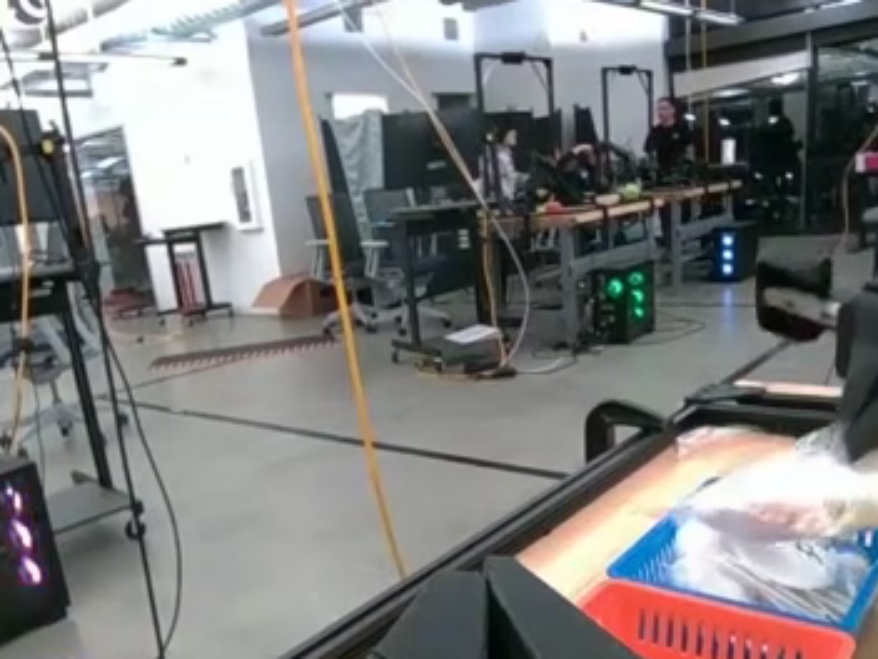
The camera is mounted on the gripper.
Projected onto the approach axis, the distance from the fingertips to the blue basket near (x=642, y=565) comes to 27.5 cm.
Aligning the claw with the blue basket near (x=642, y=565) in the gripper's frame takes 11.2 cm right and 14.5 cm down.
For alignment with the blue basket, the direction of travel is right.
